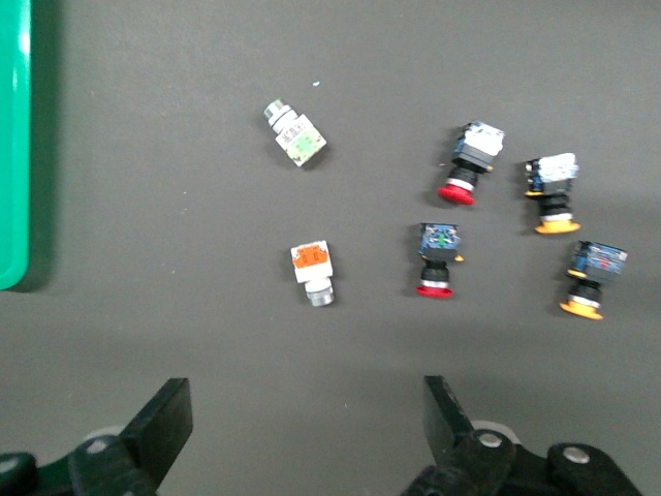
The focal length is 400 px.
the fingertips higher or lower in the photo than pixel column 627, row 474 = Higher
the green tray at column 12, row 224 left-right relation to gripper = Left
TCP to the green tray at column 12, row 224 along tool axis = 10.2 in
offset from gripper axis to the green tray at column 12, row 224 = Left 12.9 in and up 2.7 in
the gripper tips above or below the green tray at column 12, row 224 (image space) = Below
